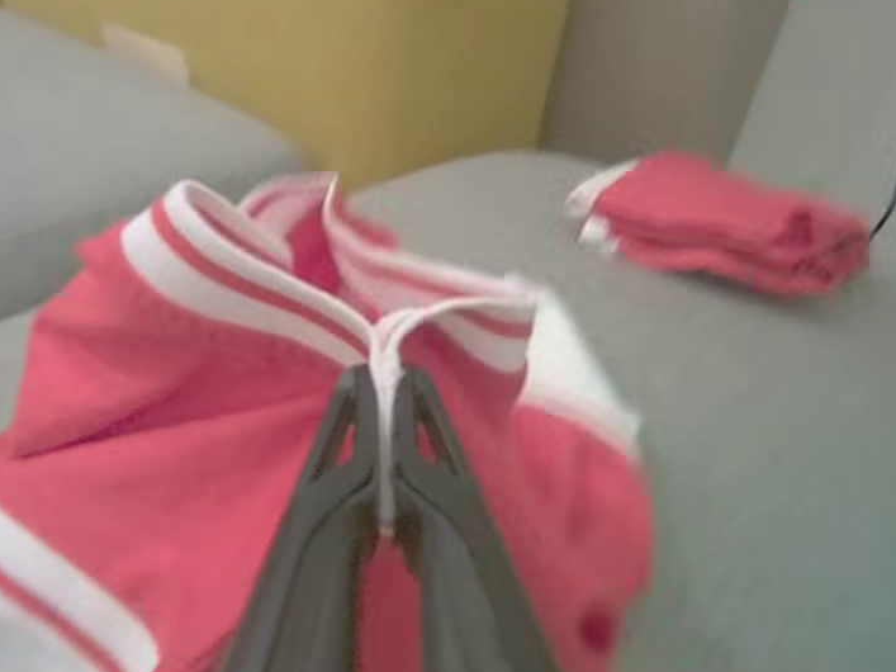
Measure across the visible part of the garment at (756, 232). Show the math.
Actual size ≈ 19.3 cm
Opposite edges: (578, 187), (867, 260)
Size in pixels = √((867 − 578)² + (260 − 187)²) = 298 px
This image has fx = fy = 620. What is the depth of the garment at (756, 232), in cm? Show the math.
Depth = focal length × actual size ÷ size in pixels = 620 × 19.3 ÷ 298 = 40.2 cm
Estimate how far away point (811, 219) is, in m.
0.339
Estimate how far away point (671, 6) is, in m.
0.687
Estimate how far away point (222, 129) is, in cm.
64.4
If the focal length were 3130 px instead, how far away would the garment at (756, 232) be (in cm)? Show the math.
Depth = focal length × actual size ÷ size in pixels = 3130 × 19.3 ÷ 298 = 202.7 cm
